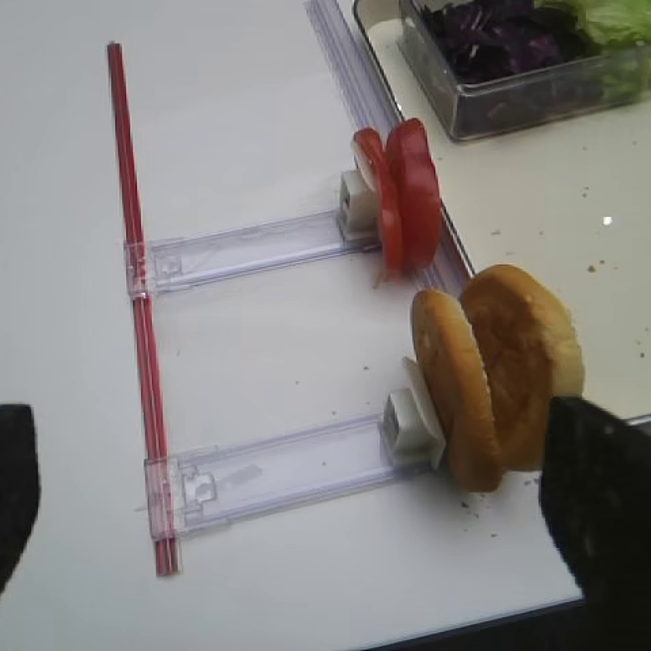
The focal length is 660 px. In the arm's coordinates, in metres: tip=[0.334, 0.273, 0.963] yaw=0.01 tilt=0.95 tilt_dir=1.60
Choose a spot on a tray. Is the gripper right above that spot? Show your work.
Tray: pixel (556, 257)
Where the gripper would land: (302, 614)
Offset right in the image: about 0.152 m
Offset up in the image: about 0.185 m
Image right, in the arm's axes = (cos(yaw), sin(yaw)) = (cos(0.01), sin(0.01)) = (1.000, 0.010)
Image up, in the arm's axes = (-sin(yaw), cos(yaw)) = (-0.010, 1.000)
Move = offset right * image right + offset up * image up = 0.152 * (1.000, 0.010) + 0.185 * (-0.010, 1.000) = (0.150, 0.187) m
Goal = tip + move = (0.334, 0.273) + (0.150, 0.187) = (0.484, 0.460) m
Length of the move = sqrt(0.150^2 + 0.187^2) = 0.240 m
Lined up (within 0.02 m)? 0.240 >= 0.02, so no
